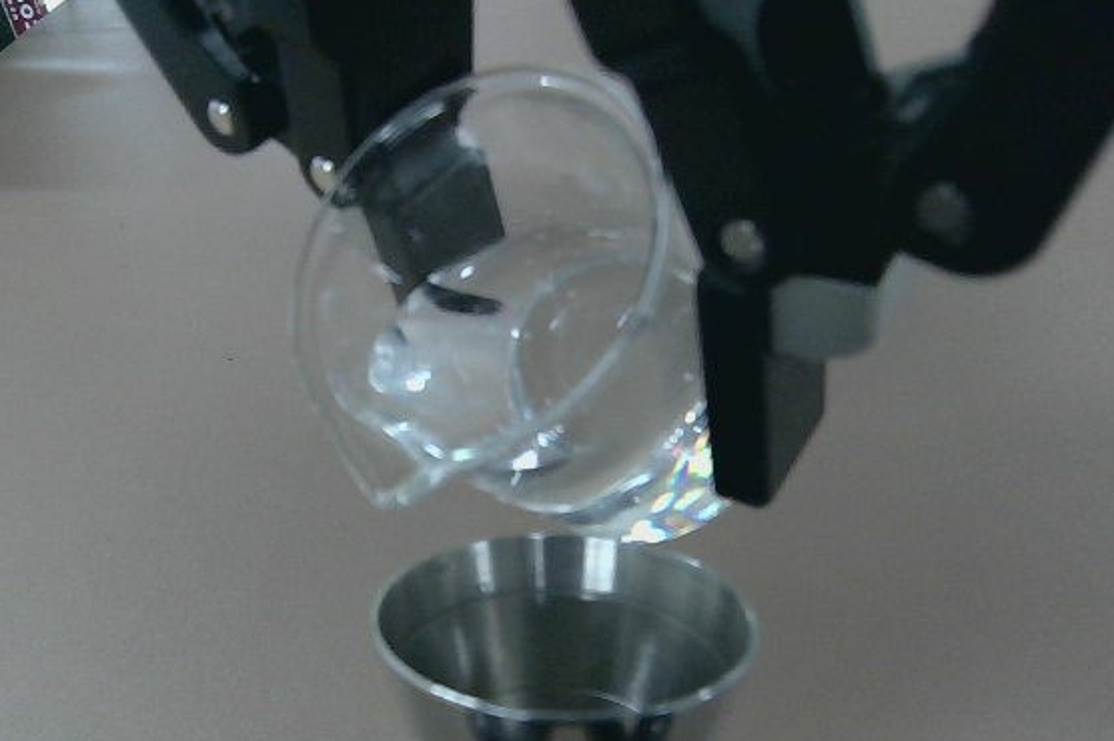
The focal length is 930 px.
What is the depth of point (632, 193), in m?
0.12
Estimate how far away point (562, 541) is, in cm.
13.6
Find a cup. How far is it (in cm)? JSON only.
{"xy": [566, 667], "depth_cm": 13.1}
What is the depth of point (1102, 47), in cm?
6.5
